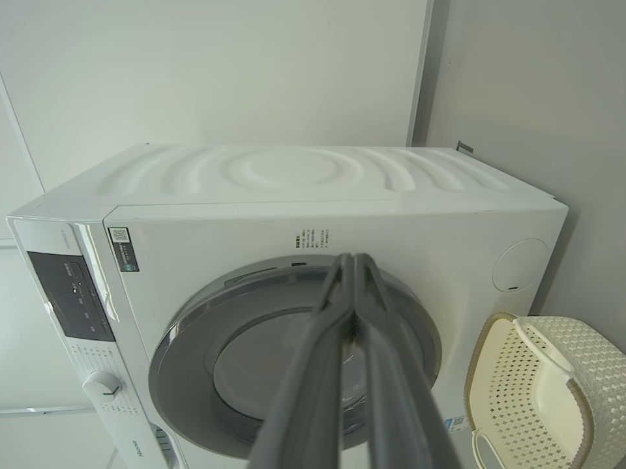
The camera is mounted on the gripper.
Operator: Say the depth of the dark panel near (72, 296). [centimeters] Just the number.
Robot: 45.5
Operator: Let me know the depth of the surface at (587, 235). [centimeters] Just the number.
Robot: 49.1
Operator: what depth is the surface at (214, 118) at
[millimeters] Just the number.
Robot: 959
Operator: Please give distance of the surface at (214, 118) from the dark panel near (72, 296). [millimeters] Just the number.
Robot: 654
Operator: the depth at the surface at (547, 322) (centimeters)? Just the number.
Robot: 46.1
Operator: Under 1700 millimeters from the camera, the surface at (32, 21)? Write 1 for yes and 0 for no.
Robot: 1
